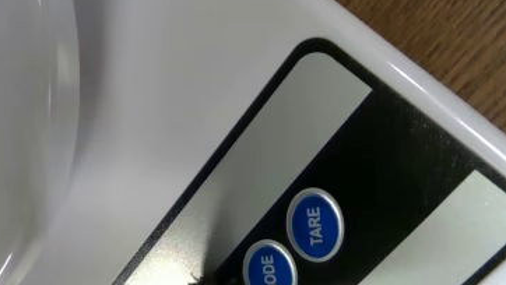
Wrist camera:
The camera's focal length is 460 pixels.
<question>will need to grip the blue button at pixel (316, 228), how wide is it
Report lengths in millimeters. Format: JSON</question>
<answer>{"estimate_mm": 11}</answer>
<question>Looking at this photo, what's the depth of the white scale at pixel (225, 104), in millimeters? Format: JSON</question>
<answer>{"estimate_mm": 85}</answer>
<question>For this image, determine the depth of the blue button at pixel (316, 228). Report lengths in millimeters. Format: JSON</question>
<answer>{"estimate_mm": 88}</answer>
